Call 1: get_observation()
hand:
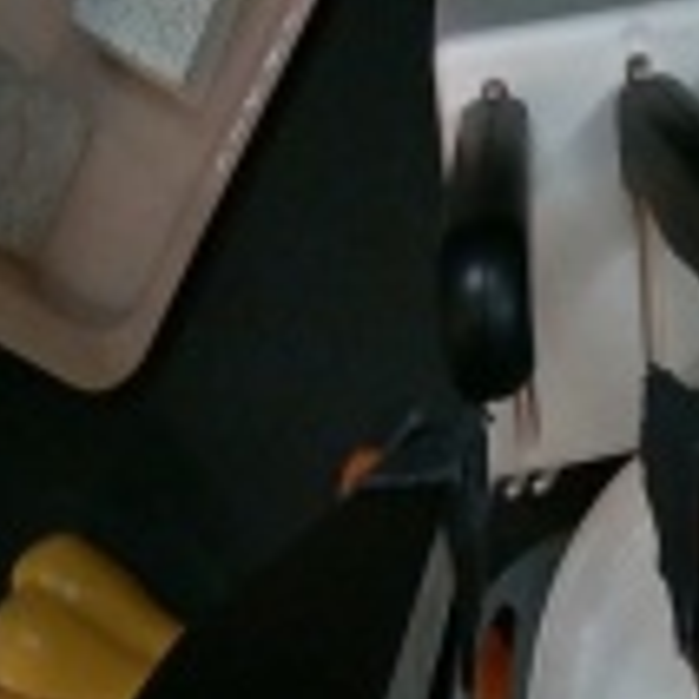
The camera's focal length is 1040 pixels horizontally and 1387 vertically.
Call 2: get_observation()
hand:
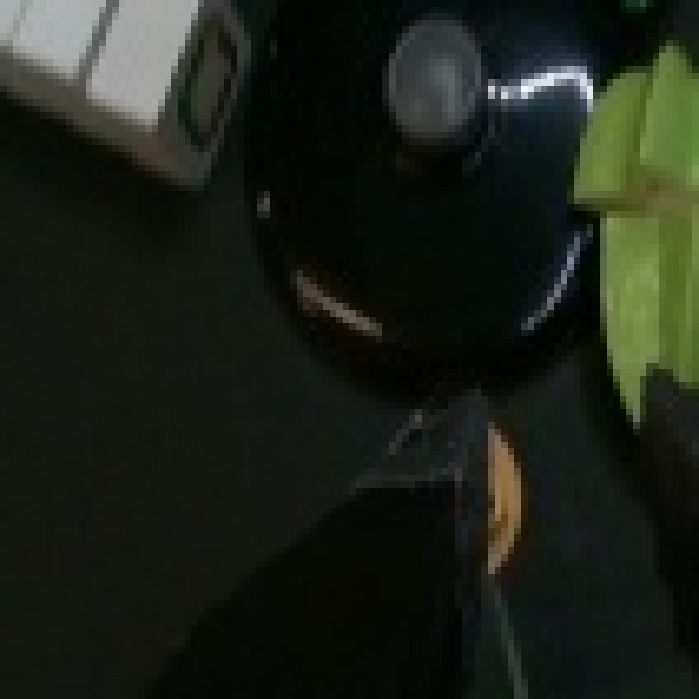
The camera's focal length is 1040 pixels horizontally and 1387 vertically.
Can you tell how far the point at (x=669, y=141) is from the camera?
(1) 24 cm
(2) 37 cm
1
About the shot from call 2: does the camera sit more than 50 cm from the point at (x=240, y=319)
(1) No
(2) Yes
1
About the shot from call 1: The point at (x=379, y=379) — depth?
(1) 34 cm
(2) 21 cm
1
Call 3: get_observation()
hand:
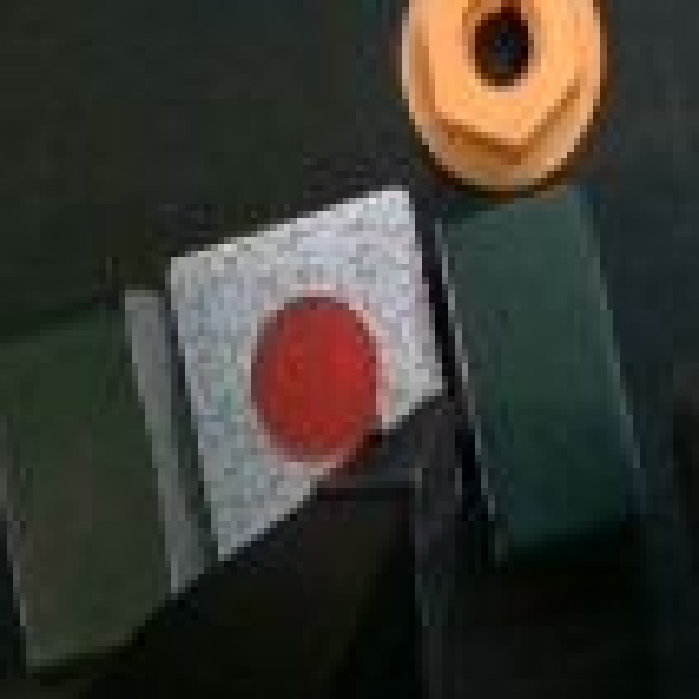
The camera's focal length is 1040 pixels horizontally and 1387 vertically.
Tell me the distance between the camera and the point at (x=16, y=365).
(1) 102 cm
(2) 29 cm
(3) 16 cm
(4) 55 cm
3
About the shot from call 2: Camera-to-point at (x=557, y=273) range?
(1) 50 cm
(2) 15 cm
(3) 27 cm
3
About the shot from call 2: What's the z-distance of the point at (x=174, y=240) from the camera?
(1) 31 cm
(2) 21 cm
1
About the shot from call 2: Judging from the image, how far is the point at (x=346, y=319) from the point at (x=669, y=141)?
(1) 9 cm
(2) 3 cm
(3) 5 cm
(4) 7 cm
1
